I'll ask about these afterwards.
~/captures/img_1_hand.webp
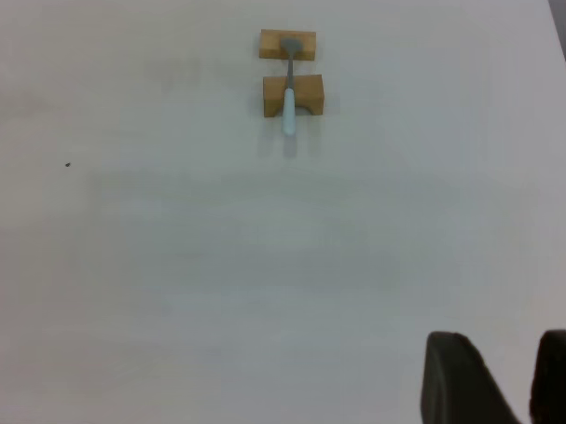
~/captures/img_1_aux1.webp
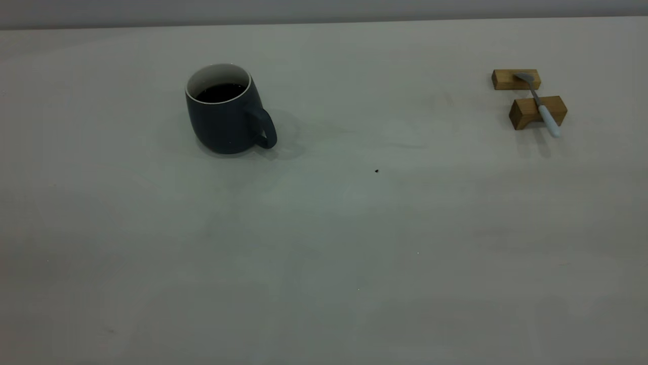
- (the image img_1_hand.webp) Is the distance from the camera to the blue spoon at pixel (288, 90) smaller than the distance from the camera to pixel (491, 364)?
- No
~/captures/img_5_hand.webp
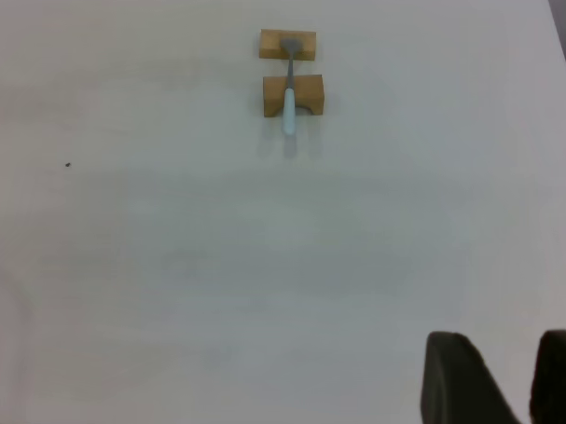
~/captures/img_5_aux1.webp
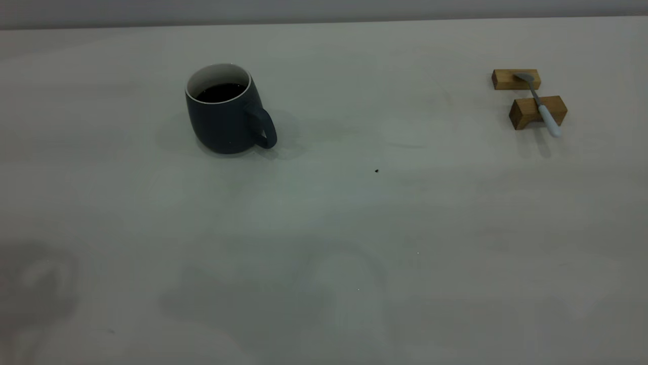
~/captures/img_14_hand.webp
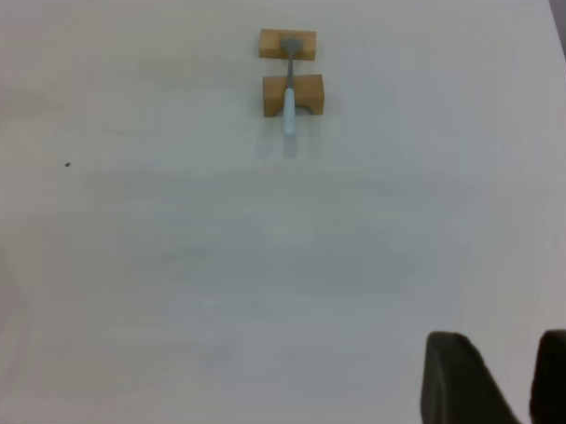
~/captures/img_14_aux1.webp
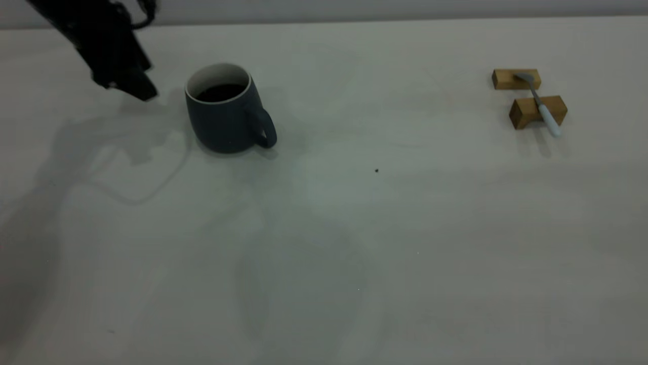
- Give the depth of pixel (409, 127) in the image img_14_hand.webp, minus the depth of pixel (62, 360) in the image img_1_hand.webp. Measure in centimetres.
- 13 centimeters
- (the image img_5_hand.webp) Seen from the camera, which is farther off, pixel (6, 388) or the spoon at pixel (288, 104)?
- The spoon at pixel (288, 104)
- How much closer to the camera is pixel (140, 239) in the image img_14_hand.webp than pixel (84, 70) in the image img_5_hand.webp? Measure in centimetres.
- 9 centimeters
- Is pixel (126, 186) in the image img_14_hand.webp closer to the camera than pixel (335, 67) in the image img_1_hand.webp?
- Yes
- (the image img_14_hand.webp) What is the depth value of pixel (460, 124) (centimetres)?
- 59 centimeters
